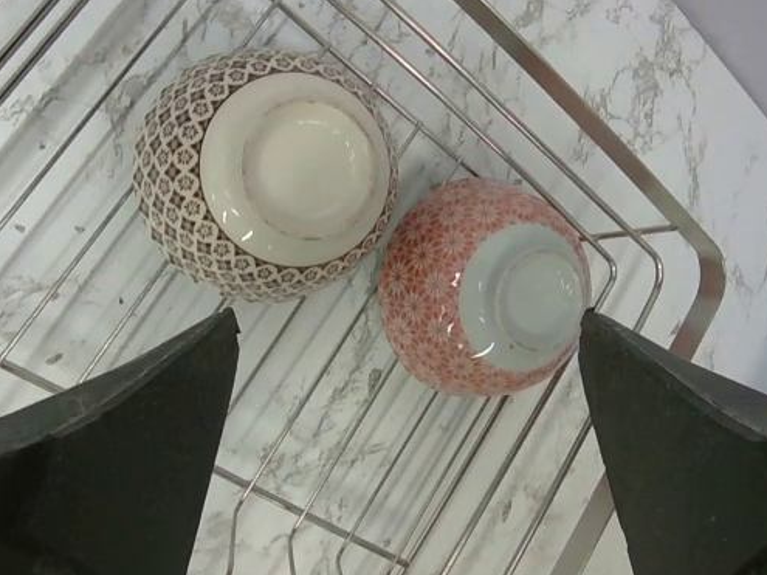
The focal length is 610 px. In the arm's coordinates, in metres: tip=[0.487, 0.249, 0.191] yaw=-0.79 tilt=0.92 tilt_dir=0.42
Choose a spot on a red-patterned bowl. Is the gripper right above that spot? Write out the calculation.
Red-patterned bowl: pixel (484, 281)
Spot straight below the gripper: (296, 291)
Offset right in the image: about 0.083 m
Offset up in the image: about 0.001 m
Image right, in the arm's axes = (cos(yaw), sin(yaw)) = (cos(-0.79), sin(-0.79)) = (0.704, -0.710)
Image up, in the arm's axes = (-sin(yaw), cos(yaw)) = (0.710, 0.704)
Move = offset right * image right + offset up * image up = 0.083 * (0.704, -0.710) + 0.001 * (0.710, 0.704) = (0.059, -0.058) m
Goal = tip + move = (0.487, 0.249) + (0.059, -0.058) = (0.546, 0.191) m
Length of the move = sqrt(0.059^2 + (-0.058)^2) = 0.083 m
Lined up (within 0.02 m)? 0.083 >= 0.02, so no
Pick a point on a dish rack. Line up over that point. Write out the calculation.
Dish rack: pixel (50, 289)
Spot straight below the gripper: (296, 291)
Offset right in the image: about -0.095 m
Offset up in the image: about 0.000 m
Image right, in the arm's axes = (cos(yaw), sin(yaw)) = (cos(-0.79), sin(-0.79)) = (0.704, -0.710)
Image up, in the arm's axes = (-sin(yaw), cos(yaw)) = (0.710, 0.704)
Move = offset right * image right + offset up * image up = -0.095 * (0.704, -0.710) + 0.000 * (0.710, 0.704) = (-0.067, 0.067) m
Goal = tip + move = (0.487, 0.249) + (-0.067, 0.067) = (0.420, 0.316) m
Length of the move = sqrt((-0.067)^2 + 0.067^2) = 0.095 m
Lined up already (within 0.02 m)? 0.095 >= 0.02, so no
